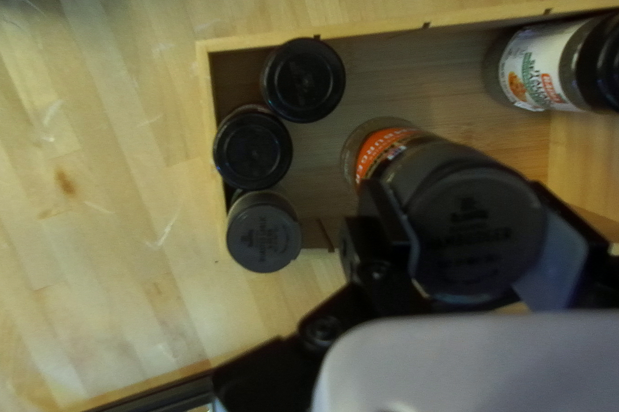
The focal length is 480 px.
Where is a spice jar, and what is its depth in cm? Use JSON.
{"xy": [611, 62], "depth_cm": 23.9}
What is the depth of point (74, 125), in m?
0.368
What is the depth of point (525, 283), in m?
0.147
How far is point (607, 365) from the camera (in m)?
0.078
